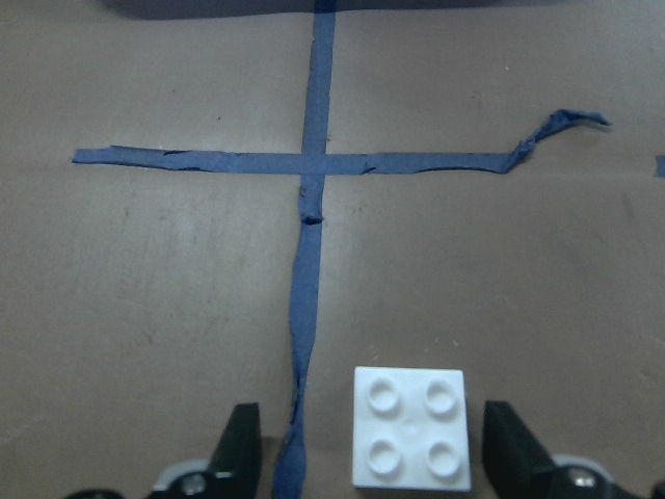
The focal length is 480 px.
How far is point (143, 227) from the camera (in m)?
0.190
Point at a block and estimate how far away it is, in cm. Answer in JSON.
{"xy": [409, 411], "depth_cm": 13.9}
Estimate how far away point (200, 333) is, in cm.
17.1
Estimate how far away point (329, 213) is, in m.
0.188
